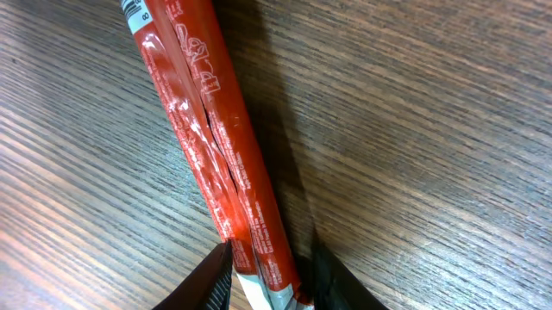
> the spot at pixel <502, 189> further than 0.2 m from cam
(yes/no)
No
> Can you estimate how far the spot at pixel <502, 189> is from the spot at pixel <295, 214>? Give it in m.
0.056 m
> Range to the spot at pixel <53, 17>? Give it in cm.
9.8 cm
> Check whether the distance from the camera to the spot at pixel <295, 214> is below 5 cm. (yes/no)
No
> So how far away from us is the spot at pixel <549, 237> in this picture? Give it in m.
0.069 m
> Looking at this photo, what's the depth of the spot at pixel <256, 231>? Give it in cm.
8.5 cm
